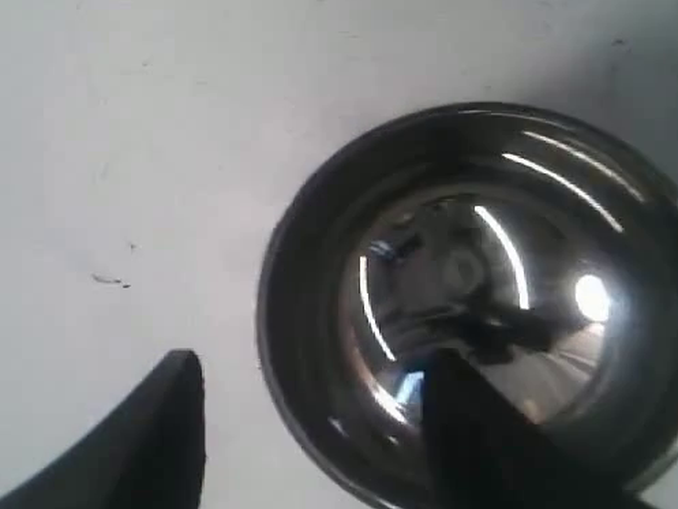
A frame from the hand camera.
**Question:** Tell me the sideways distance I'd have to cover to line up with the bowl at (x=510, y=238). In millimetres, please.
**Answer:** 56 millimetres right.

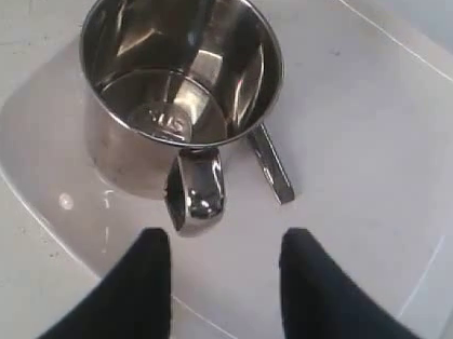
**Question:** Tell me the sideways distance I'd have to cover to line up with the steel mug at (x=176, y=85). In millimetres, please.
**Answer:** 25 millimetres left.

